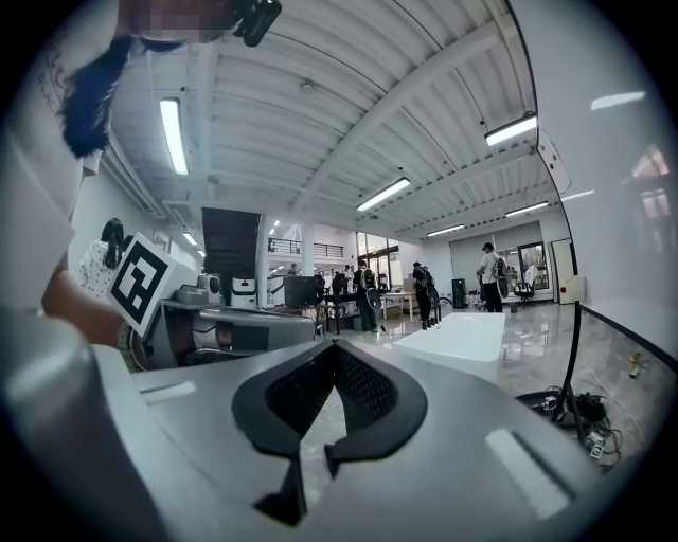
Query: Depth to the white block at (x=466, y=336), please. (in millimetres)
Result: 1043
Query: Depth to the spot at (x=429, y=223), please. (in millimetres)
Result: 4399
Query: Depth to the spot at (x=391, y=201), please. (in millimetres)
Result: 3251
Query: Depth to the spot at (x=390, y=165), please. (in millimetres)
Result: 2144
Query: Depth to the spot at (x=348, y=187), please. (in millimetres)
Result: 2747
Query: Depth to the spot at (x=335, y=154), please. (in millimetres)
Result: 1810
